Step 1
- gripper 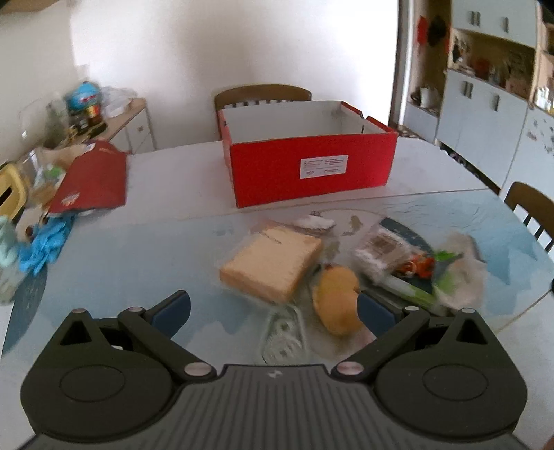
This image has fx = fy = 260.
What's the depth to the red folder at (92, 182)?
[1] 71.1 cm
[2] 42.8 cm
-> [2] 42.8 cm
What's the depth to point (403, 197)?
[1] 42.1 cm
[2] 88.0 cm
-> [1] 42.1 cm
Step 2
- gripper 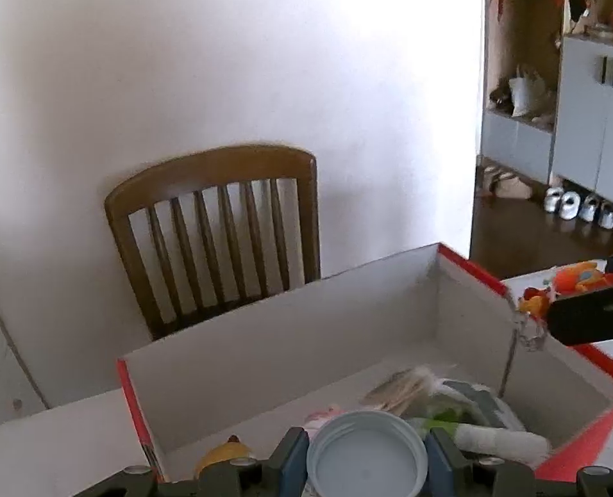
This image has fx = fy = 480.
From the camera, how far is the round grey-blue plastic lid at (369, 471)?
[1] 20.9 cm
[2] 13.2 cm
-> [2] 13.2 cm
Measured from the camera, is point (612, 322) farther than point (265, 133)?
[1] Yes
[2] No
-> [2] No
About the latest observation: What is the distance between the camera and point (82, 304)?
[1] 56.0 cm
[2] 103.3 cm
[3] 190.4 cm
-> [2] 103.3 cm
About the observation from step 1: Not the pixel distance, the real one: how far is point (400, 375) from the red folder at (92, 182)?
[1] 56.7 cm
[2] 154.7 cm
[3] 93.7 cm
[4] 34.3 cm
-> [1] 56.7 cm
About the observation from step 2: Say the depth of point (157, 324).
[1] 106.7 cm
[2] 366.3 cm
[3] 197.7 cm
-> [1] 106.7 cm
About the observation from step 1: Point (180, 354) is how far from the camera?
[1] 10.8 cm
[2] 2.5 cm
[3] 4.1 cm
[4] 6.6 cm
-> [4] 6.6 cm
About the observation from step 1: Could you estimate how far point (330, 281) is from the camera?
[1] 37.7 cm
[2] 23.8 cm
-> [2] 23.8 cm
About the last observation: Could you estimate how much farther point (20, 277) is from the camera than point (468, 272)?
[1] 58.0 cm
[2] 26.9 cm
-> [1] 58.0 cm
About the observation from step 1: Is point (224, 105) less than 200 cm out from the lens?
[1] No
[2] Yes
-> [2] Yes
